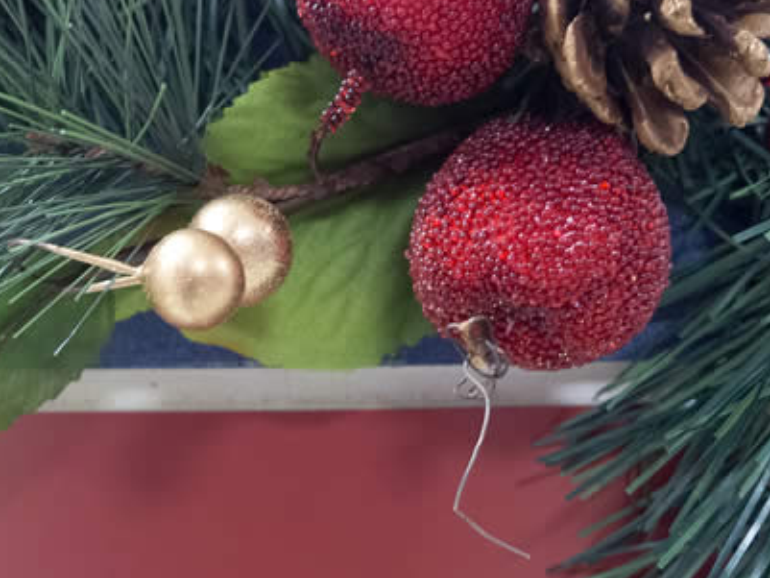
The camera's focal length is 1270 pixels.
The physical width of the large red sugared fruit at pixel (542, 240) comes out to 1.8in.
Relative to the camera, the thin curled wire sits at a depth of 10.9in.
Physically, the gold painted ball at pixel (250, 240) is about 0.7in in length.
